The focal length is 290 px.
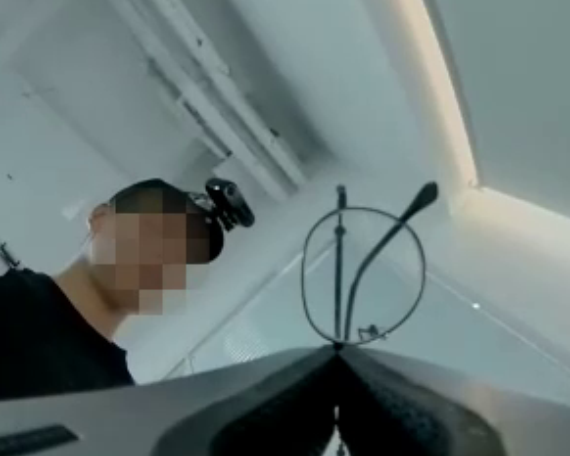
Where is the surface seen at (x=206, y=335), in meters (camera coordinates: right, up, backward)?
(-0.444, -0.598, -1.632)

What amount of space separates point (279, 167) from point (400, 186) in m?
0.85

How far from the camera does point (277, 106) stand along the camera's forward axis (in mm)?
1874

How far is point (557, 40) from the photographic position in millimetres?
382

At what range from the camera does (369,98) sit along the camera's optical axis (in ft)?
3.19

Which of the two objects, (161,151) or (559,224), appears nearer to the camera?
(559,224)

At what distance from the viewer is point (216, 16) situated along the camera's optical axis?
4.546 feet

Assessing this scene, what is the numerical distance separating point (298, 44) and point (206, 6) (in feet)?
2.25

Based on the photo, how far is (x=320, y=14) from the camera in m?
0.80

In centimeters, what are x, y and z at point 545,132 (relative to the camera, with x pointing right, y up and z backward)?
(70.4, 25.5, -58.6)

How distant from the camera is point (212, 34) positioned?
4.696 ft

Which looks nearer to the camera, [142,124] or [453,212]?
[453,212]

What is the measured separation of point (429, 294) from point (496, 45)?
873mm

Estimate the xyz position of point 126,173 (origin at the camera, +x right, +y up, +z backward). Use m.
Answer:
(-1.243, 0.402, -2.207)

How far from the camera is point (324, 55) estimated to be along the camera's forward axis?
99.8 cm

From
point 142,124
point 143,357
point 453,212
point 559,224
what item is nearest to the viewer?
point 559,224

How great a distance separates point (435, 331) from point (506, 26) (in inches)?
38.32

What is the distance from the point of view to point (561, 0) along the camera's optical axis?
315mm

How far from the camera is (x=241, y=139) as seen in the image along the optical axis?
1.72m

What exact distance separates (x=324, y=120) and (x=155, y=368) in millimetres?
1776

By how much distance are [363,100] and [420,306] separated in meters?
0.82

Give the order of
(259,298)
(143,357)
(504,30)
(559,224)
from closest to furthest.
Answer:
1. (504,30)
2. (559,224)
3. (259,298)
4. (143,357)

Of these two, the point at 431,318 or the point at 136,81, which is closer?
the point at 431,318
